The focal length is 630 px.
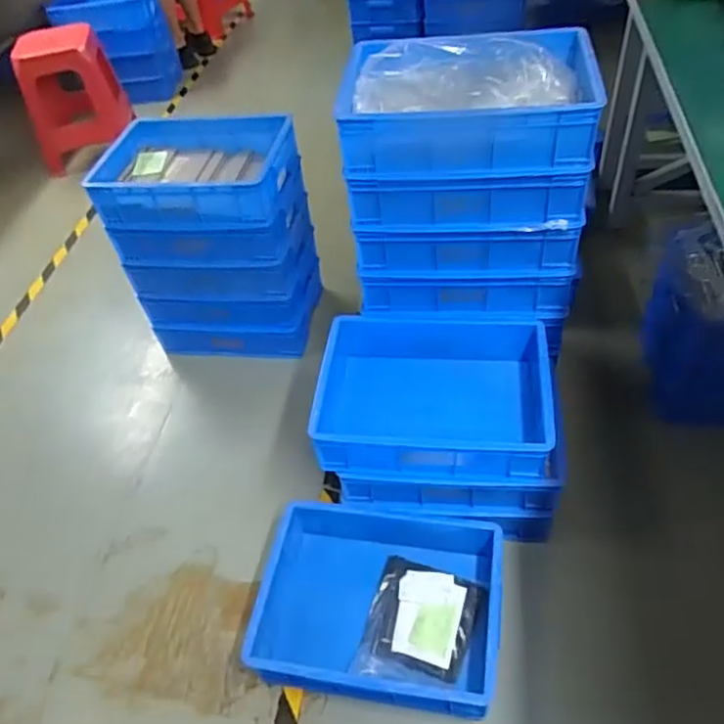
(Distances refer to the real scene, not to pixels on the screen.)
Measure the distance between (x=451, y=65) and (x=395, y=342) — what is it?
0.51 m

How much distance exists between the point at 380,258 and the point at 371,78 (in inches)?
11.95

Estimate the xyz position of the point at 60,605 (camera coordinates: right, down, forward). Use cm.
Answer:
(-59.1, 47.6, 122.8)

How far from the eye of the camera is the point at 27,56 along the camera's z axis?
2047mm

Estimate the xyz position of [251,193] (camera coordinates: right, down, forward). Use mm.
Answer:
(-226, -346, 1286)

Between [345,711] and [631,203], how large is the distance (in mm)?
1384

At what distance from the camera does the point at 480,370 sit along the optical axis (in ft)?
4.02

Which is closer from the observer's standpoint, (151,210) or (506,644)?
(506,644)

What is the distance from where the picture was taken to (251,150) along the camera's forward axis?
1470mm

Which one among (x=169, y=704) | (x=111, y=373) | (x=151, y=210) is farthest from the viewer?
(x=111, y=373)

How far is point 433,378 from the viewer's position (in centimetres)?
123.9

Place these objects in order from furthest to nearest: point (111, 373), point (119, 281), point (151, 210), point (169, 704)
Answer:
1. point (119, 281)
2. point (111, 373)
3. point (151, 210)
4. point (169, 704)

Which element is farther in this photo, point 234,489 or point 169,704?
point 234,489

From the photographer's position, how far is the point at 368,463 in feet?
3.66

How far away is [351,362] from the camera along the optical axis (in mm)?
1257

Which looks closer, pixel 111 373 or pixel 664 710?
pixel 664 710

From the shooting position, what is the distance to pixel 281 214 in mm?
1379

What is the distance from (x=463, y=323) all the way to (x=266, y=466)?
55.0 cm

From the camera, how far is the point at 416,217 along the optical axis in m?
1.08

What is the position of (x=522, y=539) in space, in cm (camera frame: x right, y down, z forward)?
(30.9, 34.1, 120.3)

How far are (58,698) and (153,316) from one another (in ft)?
2.81

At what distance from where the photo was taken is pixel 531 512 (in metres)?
1.13

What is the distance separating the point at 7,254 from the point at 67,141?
543 mm
